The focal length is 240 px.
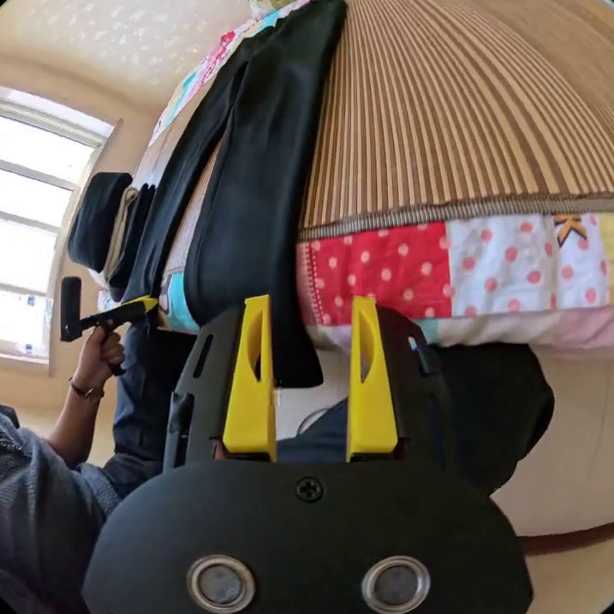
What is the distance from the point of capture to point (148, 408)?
0.583m

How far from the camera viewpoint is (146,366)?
650 mm

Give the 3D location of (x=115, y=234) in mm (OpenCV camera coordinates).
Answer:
(-902, -342, 894)

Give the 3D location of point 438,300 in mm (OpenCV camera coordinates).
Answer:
(121, -6, 203)

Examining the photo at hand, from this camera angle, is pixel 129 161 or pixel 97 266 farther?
pixel 129 161

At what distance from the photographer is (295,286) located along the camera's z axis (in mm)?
290

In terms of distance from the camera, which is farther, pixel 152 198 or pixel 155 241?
pixel 152 198

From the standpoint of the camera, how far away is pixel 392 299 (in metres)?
0.230

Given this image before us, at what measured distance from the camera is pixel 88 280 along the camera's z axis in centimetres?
169.2

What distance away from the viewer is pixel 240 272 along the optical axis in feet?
1.069

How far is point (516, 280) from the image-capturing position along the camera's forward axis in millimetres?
150

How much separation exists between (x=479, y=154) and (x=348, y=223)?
0.157 metres

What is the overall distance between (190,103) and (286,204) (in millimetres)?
1332

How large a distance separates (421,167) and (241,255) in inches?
9.89

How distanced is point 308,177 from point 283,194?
0.041 metres

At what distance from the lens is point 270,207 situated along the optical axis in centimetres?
31.3

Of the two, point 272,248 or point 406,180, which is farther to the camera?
point 272,248

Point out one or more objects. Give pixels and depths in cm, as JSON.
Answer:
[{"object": "patchwork quilt", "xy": [497, 262], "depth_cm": 16.0}]
